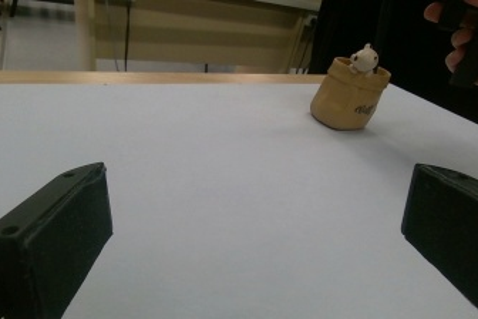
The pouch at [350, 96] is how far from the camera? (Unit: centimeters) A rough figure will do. Around 38 centimeters.
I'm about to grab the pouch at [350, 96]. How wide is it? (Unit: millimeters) Around 72 millimeters.
